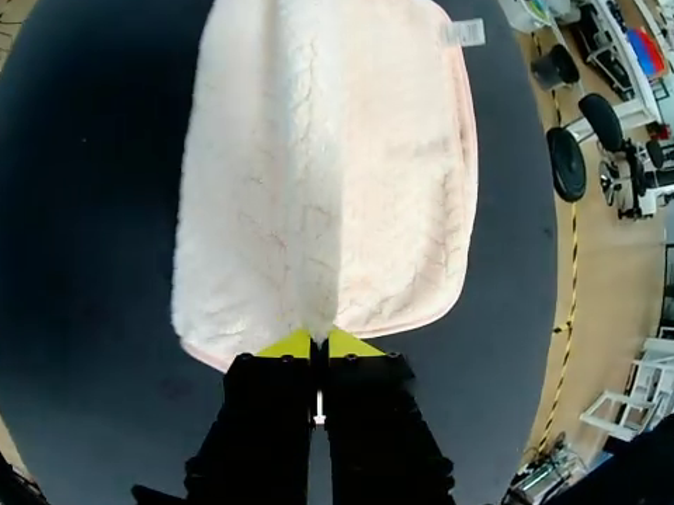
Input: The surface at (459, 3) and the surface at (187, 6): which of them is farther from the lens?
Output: the surface at (459, 3)
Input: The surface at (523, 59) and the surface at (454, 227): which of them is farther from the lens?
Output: the surface at (523, 59)
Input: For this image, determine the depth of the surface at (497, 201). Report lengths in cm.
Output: approximately 26.2 cm
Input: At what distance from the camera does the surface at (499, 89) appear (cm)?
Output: approximately 26.9 cm
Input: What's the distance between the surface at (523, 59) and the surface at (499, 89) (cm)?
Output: approximately 10.7 cm
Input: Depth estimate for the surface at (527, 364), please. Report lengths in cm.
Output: approximately 27.7 cm
